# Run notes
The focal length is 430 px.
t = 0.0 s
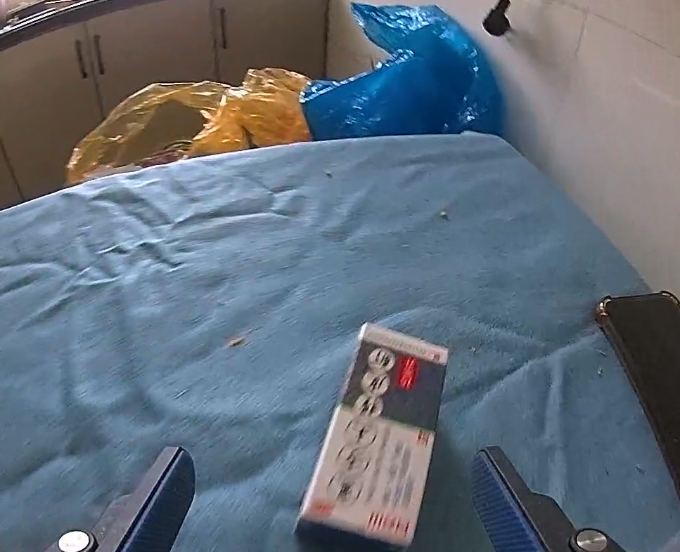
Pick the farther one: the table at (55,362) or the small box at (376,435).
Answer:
table
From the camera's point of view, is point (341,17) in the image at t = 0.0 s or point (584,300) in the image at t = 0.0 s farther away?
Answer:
point (341,17) in the image at t = 0.0 s
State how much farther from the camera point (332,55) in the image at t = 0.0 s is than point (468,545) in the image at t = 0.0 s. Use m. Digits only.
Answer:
1.060
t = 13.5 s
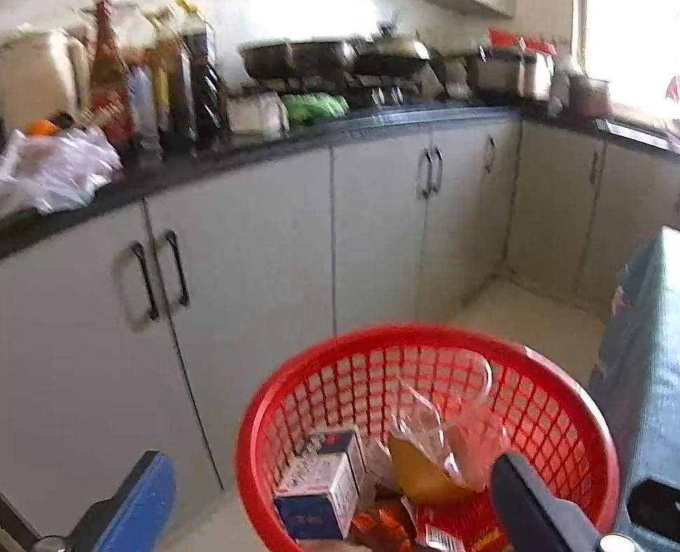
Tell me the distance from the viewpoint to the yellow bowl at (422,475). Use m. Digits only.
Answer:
0.249
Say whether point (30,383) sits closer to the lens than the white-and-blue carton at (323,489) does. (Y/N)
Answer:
N
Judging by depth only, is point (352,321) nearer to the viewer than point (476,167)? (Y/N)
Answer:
Y
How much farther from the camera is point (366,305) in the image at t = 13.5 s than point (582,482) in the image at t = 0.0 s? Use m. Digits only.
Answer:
0.935
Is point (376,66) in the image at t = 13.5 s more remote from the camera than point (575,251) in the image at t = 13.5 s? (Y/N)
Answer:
N
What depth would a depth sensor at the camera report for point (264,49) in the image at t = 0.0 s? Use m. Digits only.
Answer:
1.152
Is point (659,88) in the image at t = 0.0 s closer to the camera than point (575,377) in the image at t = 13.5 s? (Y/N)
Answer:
Y
